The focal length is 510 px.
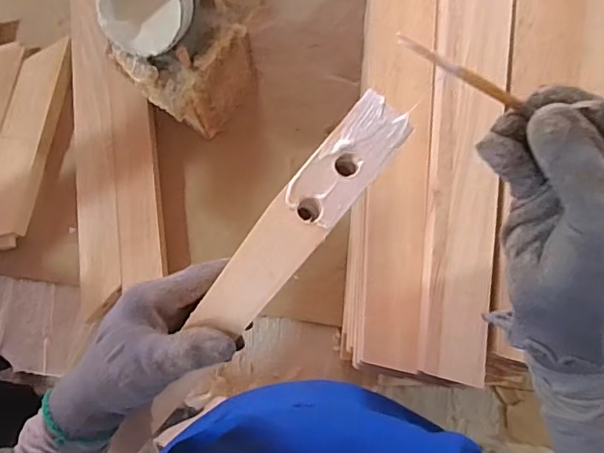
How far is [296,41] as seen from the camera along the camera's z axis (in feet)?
2.328

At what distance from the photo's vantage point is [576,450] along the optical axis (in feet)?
0.996

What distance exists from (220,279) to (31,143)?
20.90 inches

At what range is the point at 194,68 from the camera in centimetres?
55.9

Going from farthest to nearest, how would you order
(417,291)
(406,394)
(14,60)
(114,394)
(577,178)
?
(14,60)
(406,394)
(417,291)
(114,394)
(577,178)

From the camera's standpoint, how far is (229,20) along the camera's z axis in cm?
57.6

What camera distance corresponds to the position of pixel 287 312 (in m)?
0.644

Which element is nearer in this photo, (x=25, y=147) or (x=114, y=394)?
(x=114, y=394)

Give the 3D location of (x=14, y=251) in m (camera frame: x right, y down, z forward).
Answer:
(-0.386, 0.035, 0.652)

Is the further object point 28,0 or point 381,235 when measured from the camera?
point 28,0

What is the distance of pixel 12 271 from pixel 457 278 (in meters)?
0.562

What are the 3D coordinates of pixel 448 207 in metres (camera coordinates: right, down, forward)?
(0.116, -0.011, 0.433)

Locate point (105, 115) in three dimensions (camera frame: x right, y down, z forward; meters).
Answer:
(-0.255, -0.138, 0.666)

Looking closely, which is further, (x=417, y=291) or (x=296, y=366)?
(x=296, y=366)

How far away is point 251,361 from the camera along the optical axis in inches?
24.91

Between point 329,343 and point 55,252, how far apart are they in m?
0.380

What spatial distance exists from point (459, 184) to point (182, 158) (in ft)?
1.232

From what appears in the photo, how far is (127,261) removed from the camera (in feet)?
2.057

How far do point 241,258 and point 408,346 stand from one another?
234mm

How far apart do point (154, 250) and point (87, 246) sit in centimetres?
8.7

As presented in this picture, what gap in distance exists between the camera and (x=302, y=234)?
23.9 cm

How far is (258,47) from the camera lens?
27.91 inches

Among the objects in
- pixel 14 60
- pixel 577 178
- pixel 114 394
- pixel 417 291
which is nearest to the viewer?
pixel 577 178
